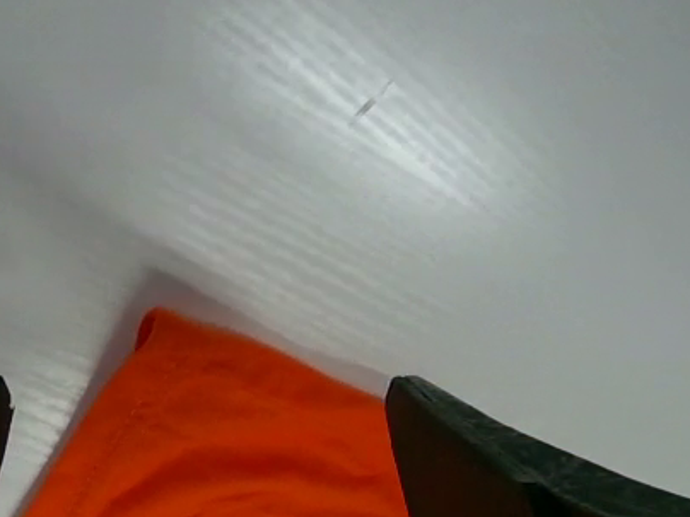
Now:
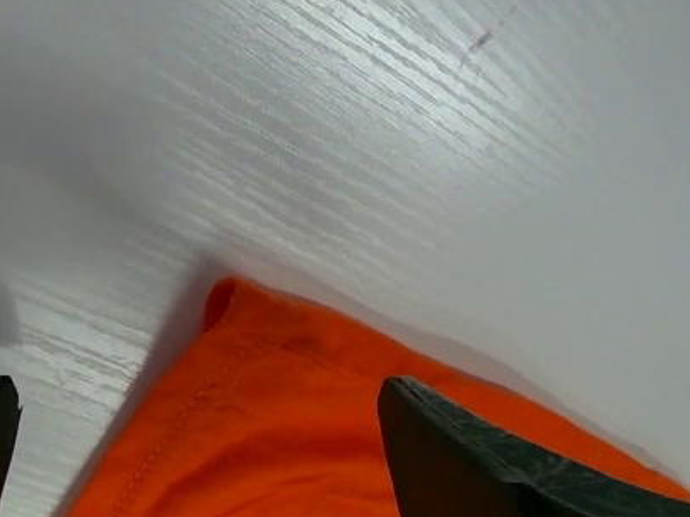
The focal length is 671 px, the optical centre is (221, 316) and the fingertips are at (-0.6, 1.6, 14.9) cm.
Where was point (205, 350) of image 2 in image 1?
[134, 371]
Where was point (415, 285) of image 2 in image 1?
[323, 315]
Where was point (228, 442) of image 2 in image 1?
[162, 460]
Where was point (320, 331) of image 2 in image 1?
[237, 356]
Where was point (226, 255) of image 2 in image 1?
[153, 287]
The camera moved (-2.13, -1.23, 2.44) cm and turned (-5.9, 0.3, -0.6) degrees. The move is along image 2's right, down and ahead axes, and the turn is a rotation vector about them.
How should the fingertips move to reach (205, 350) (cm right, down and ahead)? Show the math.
Same point in image 1: (134, 371)
Lens distortion: small
Without the rotation = (134, 371) rotated by (5.9, -0.3, 0.6) degrees = (130, 301)
Disparity in x = 130 − 205 = -75 px
Pixels from centre = 130 − 221 = -91 px
Depth = (focal length × move right − pixels from centre × move ahead) ÷ disparity = (671 × (-2.13) − (-91) × 2.44) ÷ (-75) = (-1429.23 − (-222.04)) ÷ (-75) = -1207.19 ÷ (-75) = 16.1 cm
Right of the camera = (x − centre x) × depth ÷ focal length = (205 − 221) × 16.1 ÷ 671 = -0.4 cm
Down from the camera = (y − centre y) × depth ÷ focal length = (350 − 316) × 16.1 ÷ 671 = 0.8 cm
From the fingertips = (right, down, depth) − fingertips = (-0.4, 0.8, 16.1) − (-0.6, 1.6, 14.9) = (0.2, -0.8, 1.2) cm
Would closing now pinch that exact spot? maybe
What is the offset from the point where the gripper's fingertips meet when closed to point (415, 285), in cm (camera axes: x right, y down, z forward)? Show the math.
Same point in image 1: (323, 315)
Lens distortion: small
Without the rotation = (323, 315) rotated by (5.9, -0.3, 0.6) degrees = (320, 247)
Disparity in x = 320 − 415 = -95 px
Pixels from centre = 320 − 221 = 99 px
Depth = (focal length × move right − pixels from centre × move ahead) ÷ disparity = (671 × (-2.13) − 99 × 2.44) ÷ (-95) = (-1429.23 − 241.56) ÷ (-95) = -1670.79 ÷ (-95) = 17.6 cm
Right of the camera = (x − centre x) × depth ÷ focal length = (415 − 221) × 17.6 ÷ 671 = 5.1 cm
Down from the camera = (y − centre y) × depth ÷ focal length = (285 − 316) × 17.6 ÷ 671 = -0.8 cm
From the fingertips = (right, down, depth) − fingertips = (5.1, -0.8, 17.6) − (-0.6, 1.6, 14.9) = (5.7, -2.4, 2.7) cm
Would closing now pinch that exact spot? no
